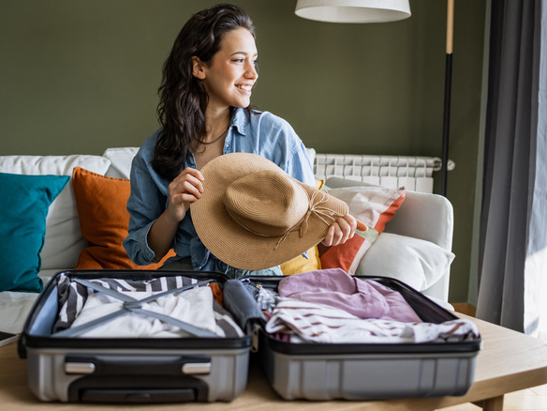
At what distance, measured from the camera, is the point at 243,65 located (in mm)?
1427

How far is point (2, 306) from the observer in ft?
5.25

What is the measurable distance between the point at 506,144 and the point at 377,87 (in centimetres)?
78

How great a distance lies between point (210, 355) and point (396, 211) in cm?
167

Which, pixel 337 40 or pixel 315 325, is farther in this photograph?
pixel 337 40

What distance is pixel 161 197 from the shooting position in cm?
150

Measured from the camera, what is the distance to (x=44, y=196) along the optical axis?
2.07 meters

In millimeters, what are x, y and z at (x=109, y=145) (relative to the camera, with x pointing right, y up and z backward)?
(-798, 289, -2892)

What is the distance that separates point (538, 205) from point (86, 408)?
223cm

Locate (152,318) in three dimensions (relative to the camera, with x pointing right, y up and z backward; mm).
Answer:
(-159, -147, -781)

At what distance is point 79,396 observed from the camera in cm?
71

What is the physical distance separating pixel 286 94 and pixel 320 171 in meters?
0.44

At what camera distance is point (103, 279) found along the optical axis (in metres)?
0.98

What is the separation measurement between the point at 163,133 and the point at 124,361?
0.87 meters

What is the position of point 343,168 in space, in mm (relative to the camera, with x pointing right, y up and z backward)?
(353, 188, -3074)

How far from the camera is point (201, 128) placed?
148 cm

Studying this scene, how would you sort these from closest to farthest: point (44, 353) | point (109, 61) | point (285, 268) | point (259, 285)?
point (44, 353) → point (259, 285) → point (285, 268) → point (109, 61)

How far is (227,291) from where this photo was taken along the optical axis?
0.90 meters

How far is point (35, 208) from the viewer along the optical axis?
201 cm

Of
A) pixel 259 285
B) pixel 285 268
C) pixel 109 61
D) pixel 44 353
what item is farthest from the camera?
pixel 109 61

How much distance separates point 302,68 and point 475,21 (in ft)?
3.13

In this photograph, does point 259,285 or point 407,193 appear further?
point 407,193

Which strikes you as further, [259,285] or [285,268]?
[285,268]
